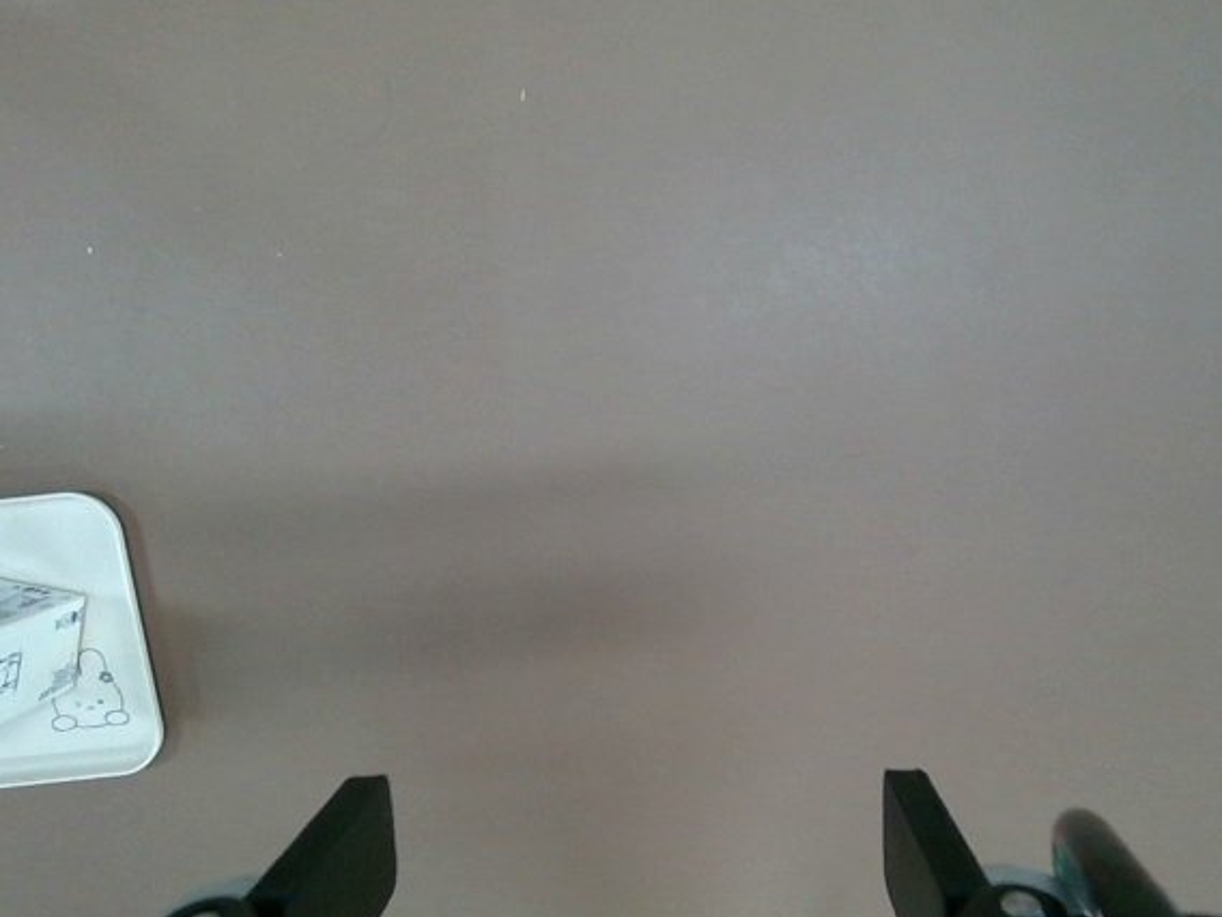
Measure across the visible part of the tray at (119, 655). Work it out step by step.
True span ≈ 22.1 cm
Edges: (81, 496), (81, 778)
Span in pixels = 778 - 496 = 282 px
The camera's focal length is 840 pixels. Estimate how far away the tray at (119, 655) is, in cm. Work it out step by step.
Distance from the camera = focal length × true span / span in pixels = 840 × 22.1 / 282 = 65.8 cm
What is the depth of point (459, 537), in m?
0.611
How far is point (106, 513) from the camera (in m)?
0.605
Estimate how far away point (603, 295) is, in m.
0.585
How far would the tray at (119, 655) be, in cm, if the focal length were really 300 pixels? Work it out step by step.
Distance from the camera = focal length × true span / span in pixels = 300 × 22.1 / 282 = 23.5 cm
